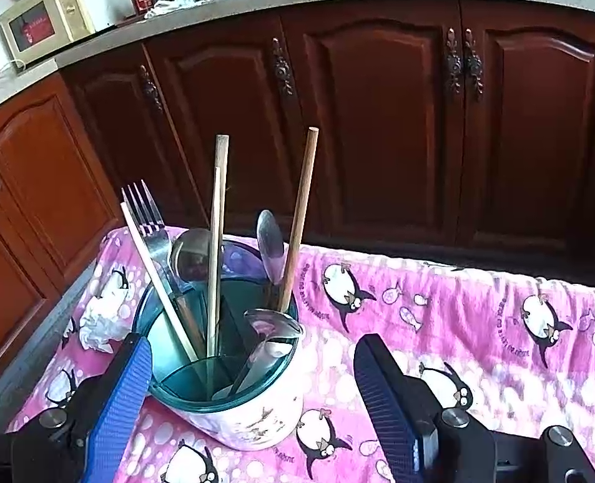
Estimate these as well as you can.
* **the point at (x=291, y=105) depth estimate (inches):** 36.5
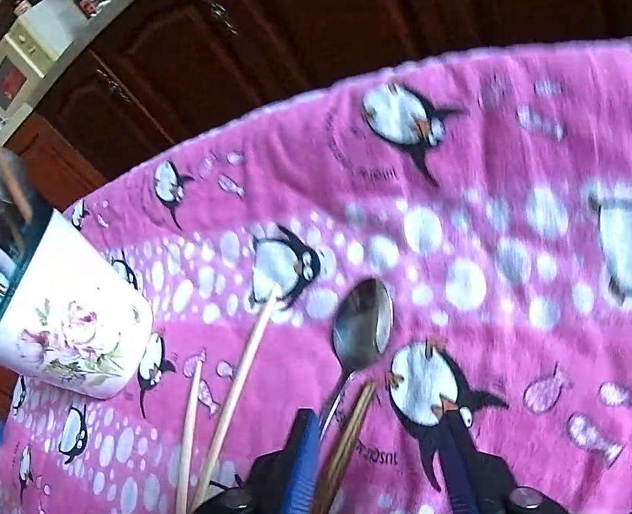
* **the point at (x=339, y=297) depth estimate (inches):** 8.0
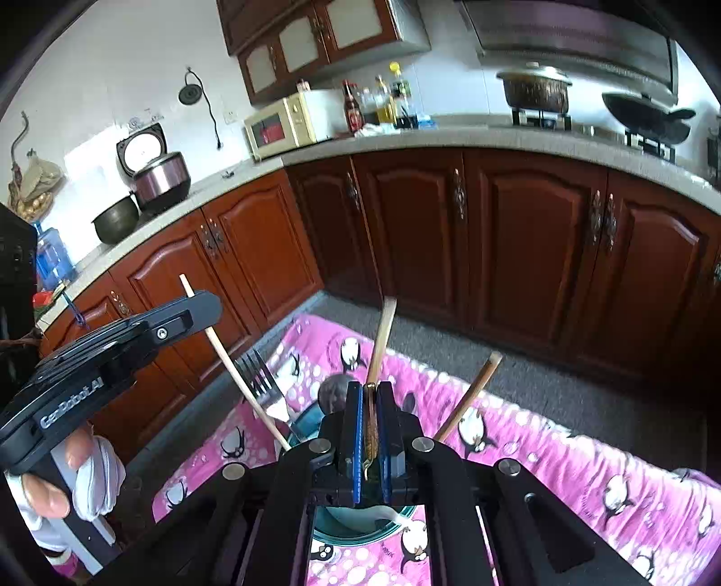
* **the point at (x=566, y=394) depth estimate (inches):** 31.0
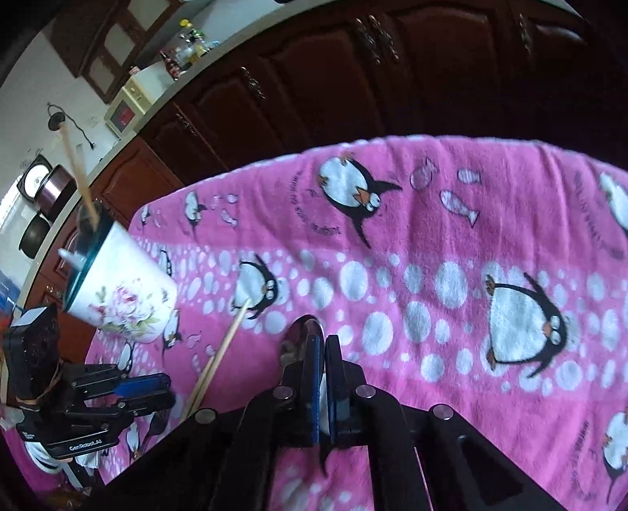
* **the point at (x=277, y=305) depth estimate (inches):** 7.0
